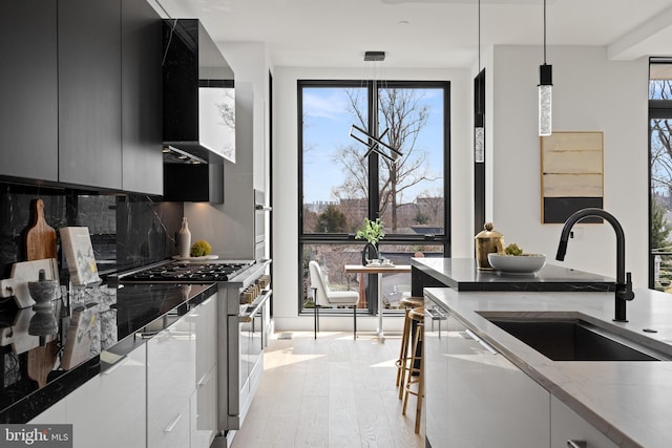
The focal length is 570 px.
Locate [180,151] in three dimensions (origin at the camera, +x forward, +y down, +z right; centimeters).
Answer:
(325, -41, -89)

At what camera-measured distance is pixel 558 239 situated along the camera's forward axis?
5516 millimetres

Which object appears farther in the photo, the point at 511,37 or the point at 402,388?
the point at 511,37

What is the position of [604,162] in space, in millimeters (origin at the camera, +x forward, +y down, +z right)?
(5543, -601, 2604)

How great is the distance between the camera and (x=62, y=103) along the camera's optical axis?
181 cm

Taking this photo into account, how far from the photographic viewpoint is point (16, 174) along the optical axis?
154 cm

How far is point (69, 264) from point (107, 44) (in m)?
0.95

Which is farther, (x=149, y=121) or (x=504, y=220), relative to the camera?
(x=504, y=220)

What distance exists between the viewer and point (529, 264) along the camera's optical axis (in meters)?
2.92

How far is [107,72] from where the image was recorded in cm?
217

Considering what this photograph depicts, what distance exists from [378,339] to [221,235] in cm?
222

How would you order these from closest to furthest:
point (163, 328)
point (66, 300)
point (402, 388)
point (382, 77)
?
point (163, 328)
point (66, 300)
point (402, 388)
point (382, 77)

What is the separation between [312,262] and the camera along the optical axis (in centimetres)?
579

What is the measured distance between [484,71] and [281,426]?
161 inches

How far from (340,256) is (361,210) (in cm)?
57

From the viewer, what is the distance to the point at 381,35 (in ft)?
16.9

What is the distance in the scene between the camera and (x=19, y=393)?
40.4 inches

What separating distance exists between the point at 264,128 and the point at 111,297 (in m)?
3.03

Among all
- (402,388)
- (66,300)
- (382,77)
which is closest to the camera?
(66,300)

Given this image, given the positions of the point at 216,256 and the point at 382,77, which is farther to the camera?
the point at 382,77

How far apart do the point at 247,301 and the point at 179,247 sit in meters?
1.36

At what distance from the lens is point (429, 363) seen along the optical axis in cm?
277

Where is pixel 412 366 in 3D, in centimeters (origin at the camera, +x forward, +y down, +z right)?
(382, 96, 51)
